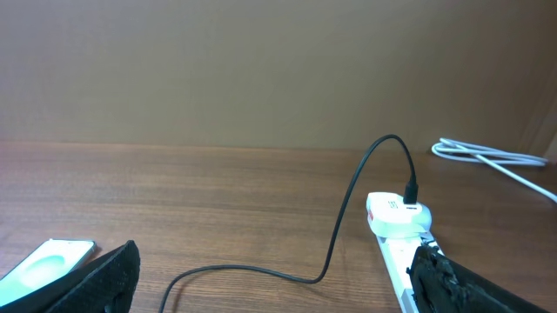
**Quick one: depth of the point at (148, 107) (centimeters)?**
62.1 cm

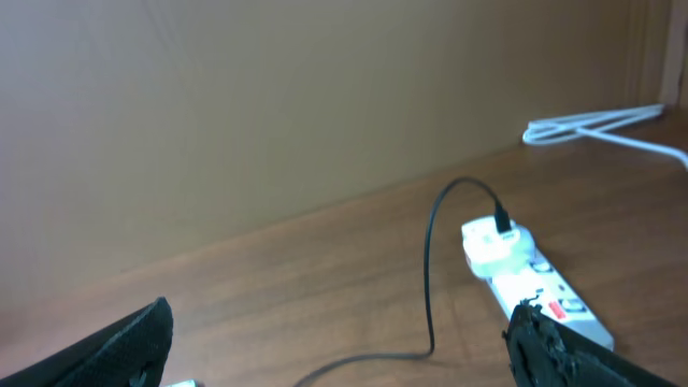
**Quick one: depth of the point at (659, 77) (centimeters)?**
60.5 cm

